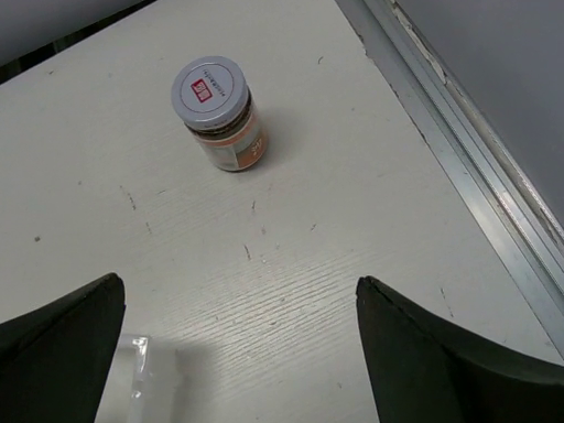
Q: distance from camera to pixel column 35, row 148 in centimetres? No need to be exact. Don't use digits.
A: forty-seven centimetres
Q: From where the camera sits, does pixel column 252, row 301 lie nearer than pixel column 87, row 148? Write 1 for yes and 0 for no.
A: 1
Q: Which is nearest the camera out of pixel column 315, row 150 and pixel column 356, row 378?
A: pixel column 356, row 378
Q: How far back from pixel column 227, row 226 is pixel column 116, row 76 along the optical axis in centimetres? No need to be exact. Don't use digits.
A: eight centimetres
Q: How long would a straight line from pixel column 87, row 148 to pixel column 315, row 150 be in centimetres? No need to be exact. Don't use digits.
A: twenty-five centimetres
Q: If you stretched a string from pixel column 356, row 378 straight to pixel column 116, row 76, how long would it be in centimetres? No need to be exact. Don't use digits.
A: forty-one centimetres
